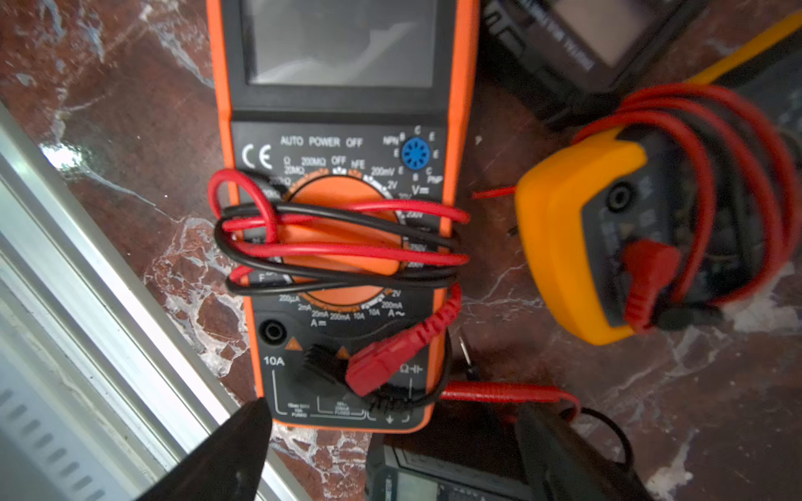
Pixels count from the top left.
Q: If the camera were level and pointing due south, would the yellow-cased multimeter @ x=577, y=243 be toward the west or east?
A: west
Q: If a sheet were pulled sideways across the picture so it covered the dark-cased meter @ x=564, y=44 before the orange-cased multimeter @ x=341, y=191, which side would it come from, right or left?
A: right
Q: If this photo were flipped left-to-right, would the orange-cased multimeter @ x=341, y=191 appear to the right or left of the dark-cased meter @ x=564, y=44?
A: right
